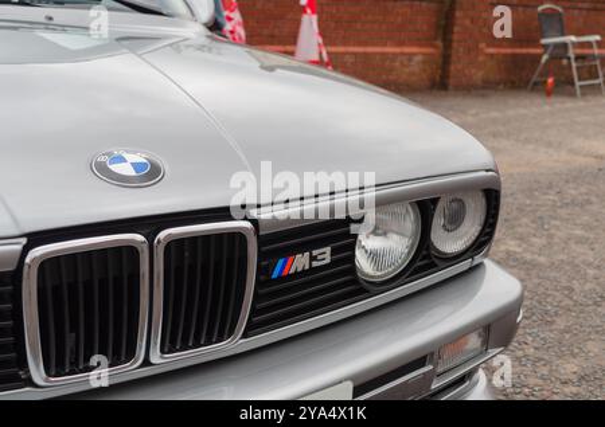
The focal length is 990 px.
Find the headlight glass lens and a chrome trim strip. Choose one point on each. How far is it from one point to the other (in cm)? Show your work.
Headlight glass lens: at (387, 242), depth ≈ 133.4 cm
Chrome trim strip: at (381, 195), depth ≈ 126.0 cm
Difference in the image plane ≈ 6.4 cm
Depth difference = 133.4 - 126.0 = 7.4 cm
Distance = √(difference in the image plane² + depth difference²) = √(6.4² + 7.4²) = 9.8 cm
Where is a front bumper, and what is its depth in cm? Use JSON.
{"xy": [358, 349], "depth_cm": 124.8}
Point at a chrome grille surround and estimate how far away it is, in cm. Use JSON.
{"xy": [34, 306], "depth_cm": 104.8}
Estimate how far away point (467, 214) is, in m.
1.428
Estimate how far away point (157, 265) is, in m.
1.092
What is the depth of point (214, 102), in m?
1.301
